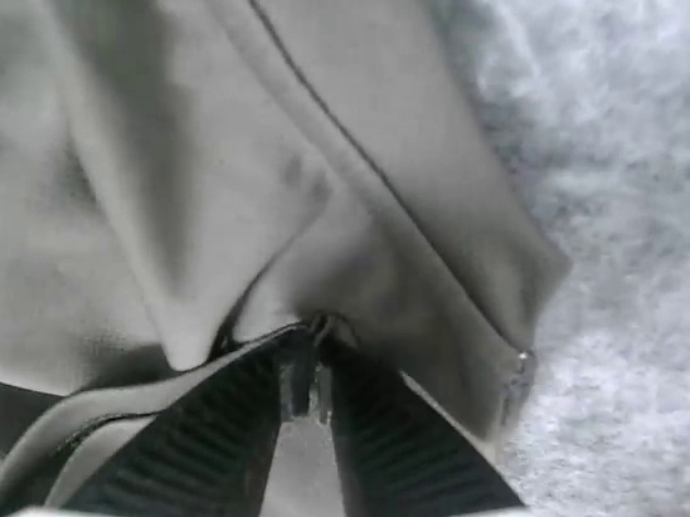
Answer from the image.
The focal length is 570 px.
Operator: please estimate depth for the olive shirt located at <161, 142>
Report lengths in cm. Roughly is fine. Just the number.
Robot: 9
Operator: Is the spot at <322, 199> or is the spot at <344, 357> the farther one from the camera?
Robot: spot at <344, 357>
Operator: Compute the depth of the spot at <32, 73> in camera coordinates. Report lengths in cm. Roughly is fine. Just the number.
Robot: 9
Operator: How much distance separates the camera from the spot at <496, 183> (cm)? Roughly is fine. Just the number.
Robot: 9
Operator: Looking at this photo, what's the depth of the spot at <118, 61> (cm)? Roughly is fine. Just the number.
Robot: 8
